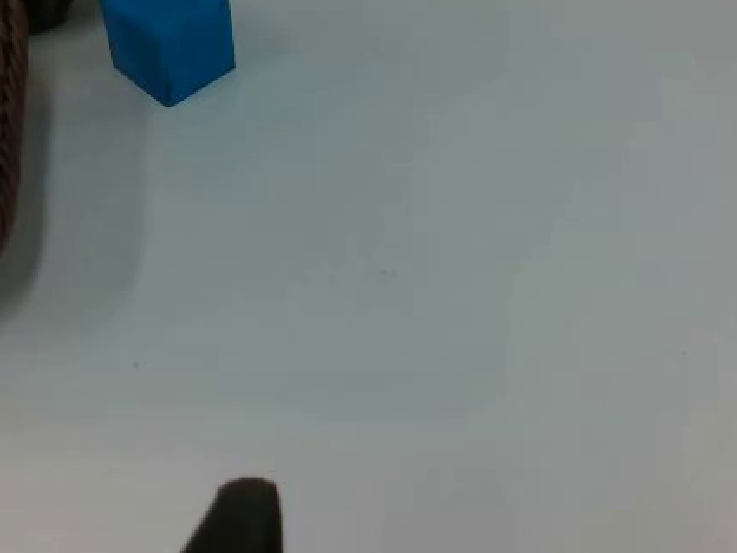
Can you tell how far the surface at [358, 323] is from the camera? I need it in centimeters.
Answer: 47.7 cm
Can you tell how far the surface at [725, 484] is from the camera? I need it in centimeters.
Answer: 43.0 cm
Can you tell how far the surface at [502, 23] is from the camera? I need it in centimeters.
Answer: 61.5 cm
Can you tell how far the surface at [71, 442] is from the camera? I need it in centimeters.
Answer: 43.5 cm
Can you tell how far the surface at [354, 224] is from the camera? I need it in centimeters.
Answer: 51.5 cm
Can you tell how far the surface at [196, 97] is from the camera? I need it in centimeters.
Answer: 57.1 cm
